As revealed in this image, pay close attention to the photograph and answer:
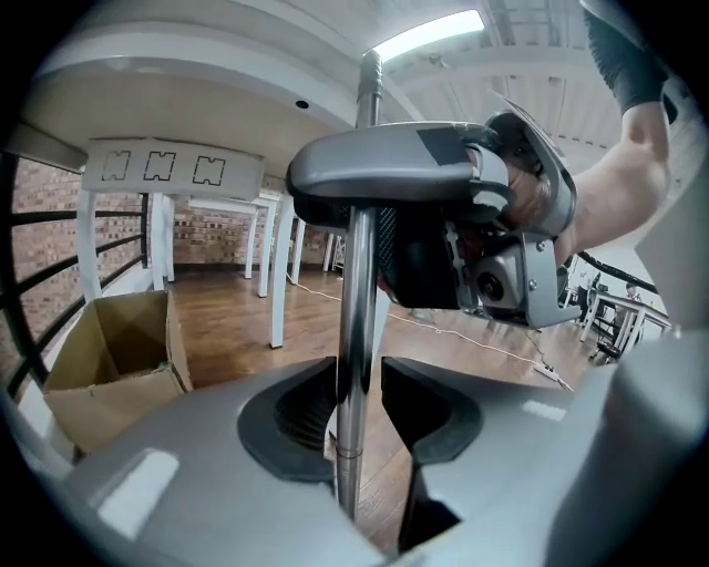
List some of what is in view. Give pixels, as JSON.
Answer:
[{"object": "open cardboard box", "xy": [111, 354]}, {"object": "handle", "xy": [355, 277]}]

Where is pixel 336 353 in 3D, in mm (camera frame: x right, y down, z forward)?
(-92, 333, 719)

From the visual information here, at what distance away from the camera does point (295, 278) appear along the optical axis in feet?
4.95

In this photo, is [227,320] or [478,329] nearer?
[227,320]

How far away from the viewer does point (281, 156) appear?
32.4 cm

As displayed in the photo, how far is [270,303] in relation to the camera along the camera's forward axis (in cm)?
62.9

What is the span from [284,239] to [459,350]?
1.11 meters

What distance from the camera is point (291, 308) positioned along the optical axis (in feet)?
3.48

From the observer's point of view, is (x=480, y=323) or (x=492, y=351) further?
(x=480, y=323)

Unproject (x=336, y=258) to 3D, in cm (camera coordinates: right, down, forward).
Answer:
(-29.4, -32.3, 239.4)

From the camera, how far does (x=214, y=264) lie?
1356mm

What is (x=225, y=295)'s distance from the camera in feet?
3.29

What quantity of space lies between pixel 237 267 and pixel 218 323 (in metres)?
1.06

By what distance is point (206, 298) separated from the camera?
881 millimetres

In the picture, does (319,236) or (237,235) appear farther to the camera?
(319,236)

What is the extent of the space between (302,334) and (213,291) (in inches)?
31.75

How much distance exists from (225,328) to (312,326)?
45.9cm

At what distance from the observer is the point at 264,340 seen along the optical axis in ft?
2.26
